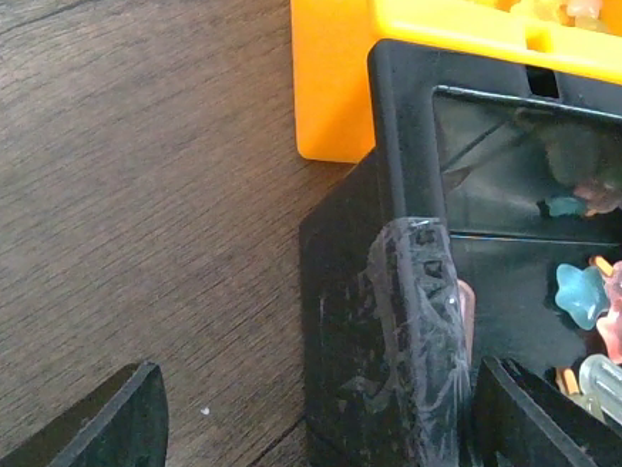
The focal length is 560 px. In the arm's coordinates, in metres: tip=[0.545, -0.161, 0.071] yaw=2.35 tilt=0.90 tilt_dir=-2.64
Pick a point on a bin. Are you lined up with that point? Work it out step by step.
Bin: at (348, 258)
Spot straight below the gripper: (249, 409)
Gap right in the image ≈ 0.010 m
Gap up in the image ≈ 0.029 m
Image right, in the arm's axes = (cos(yaw), sin(yaw)) = (cos(2.35), sin(2.35)) = (-0.703, 0.711)
Image up, in the arm's axes = (-sin(yaw), cos(yaw)) = (-0.711, -0.703)
Move = gap right × image right + gap up × image up = 0.010 × (-0.703, 0.711) + 0.029 × (-0.711, -0.703) = (-0.028, -0.013) m
Target = tip + move = (0.545, -0.161) + (-0.028, -0.013) = (0.517, -0.174) m
Distance to move = √((-0.028)² + (-0.013)²) = 0.031 m
Lined up (within 0.02 m)? 0.031 ≥ 0.02, so no
